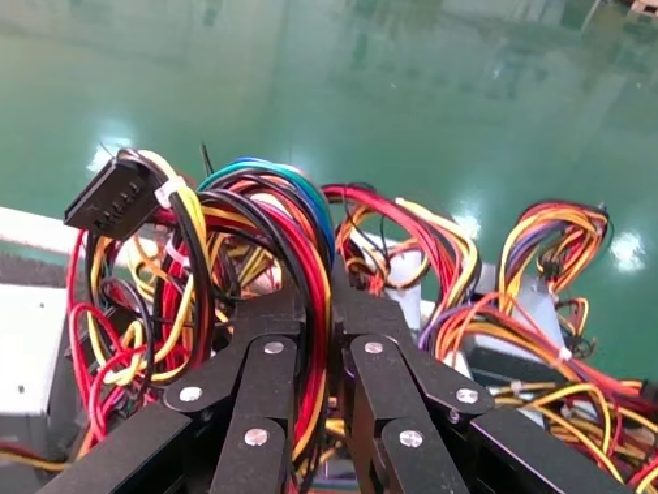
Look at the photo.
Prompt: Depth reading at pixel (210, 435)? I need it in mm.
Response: It's 104 mm away.

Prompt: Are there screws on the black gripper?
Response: Yes, silver screw heads are visible on the black gripper.

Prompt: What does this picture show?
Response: A black gripper is among bundles of colourful cables, with grey and white casings around it and a shiny green floor beyond.

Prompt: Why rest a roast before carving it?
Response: Resting helps the meat hold on to more of its juices when it is cut.

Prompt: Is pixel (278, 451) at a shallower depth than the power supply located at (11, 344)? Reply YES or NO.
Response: YES

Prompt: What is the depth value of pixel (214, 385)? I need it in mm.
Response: Looks like 110 mm.

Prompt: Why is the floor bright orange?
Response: The floor is actually green, not orange.

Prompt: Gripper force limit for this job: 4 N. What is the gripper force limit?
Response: 4 N

